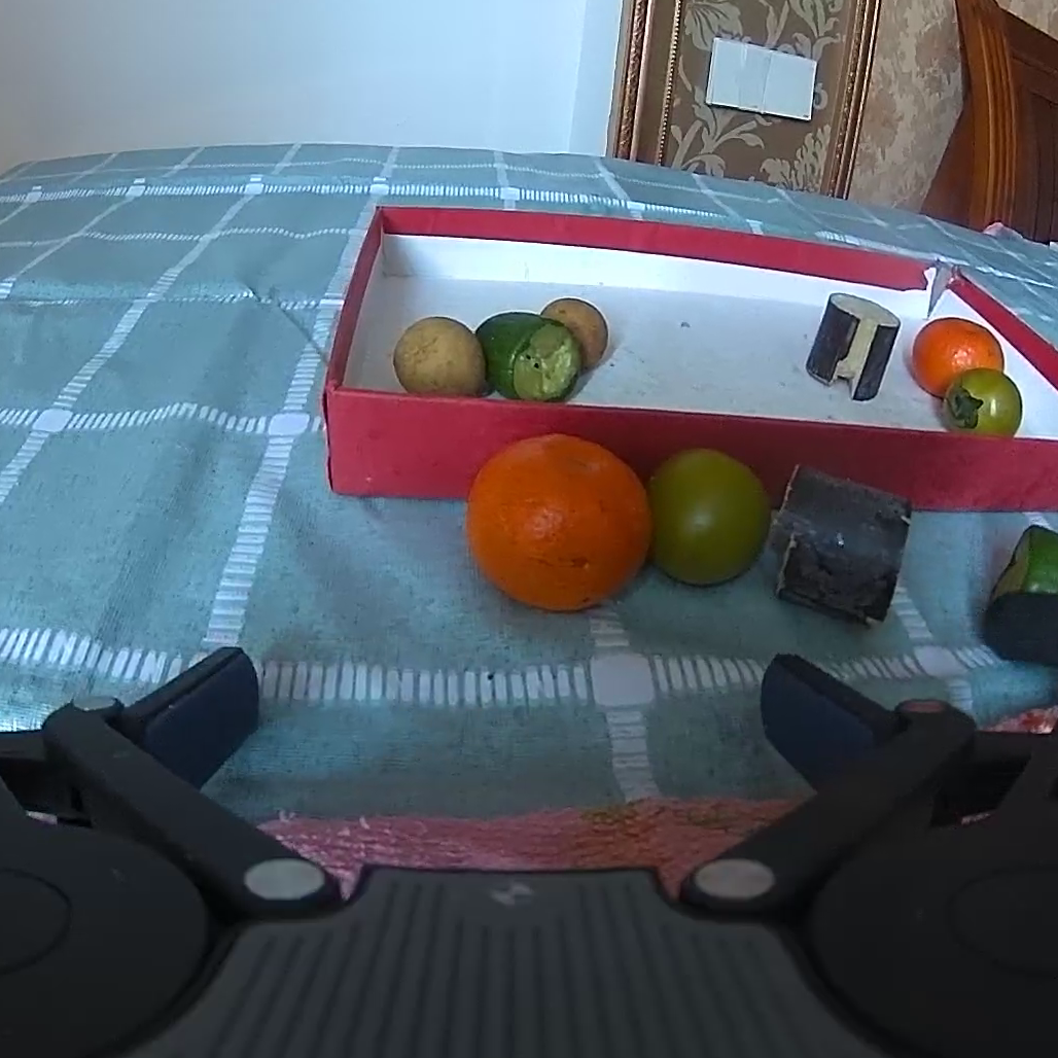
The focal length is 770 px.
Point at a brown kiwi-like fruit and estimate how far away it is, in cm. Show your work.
Position in the image: (579, 316)
Endpoints: (559, 299), (603, 355)
Apparent span = √((603 − 559)² + (355 − 299)²) = 71 px
Physical span ≈ 2.6 cm
Depth = focal length × physical span ÷ apparent span = 770 × 2.6 ÷ 71 = 28.2 cm
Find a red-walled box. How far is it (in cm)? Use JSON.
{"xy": [711, 316], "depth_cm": 34.5}
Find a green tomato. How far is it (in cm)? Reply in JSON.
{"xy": [985, 404], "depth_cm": 25.8}
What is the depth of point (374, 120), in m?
0.82
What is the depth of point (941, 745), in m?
0.08
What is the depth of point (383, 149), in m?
0.62
